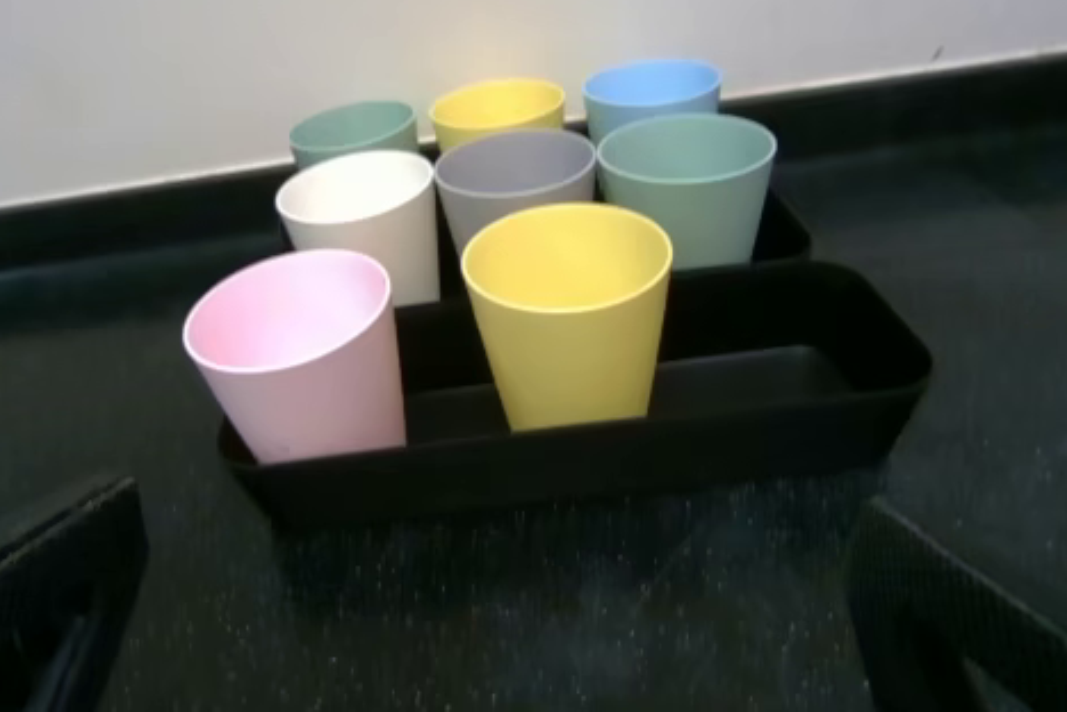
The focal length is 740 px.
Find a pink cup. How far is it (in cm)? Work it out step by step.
Location: (292, 325)
Opposite edges: (279, 256), (305, 458)
Span in pixels = sqrt((305 - 279)^2 + (458 - 256)^2) = 204 px
Real span ≈ 8.4 cm
Distance from the camera = focal length * real span / span in pixels = 740 * 8.4 / 204 = 30.5 cm
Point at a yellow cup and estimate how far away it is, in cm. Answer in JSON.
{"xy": [566, 263], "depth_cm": 32.3}
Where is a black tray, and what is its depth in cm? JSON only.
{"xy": [794, 359], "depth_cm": 34.8}
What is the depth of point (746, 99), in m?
0.530
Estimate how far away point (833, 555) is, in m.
0.265
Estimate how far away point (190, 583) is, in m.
0.298
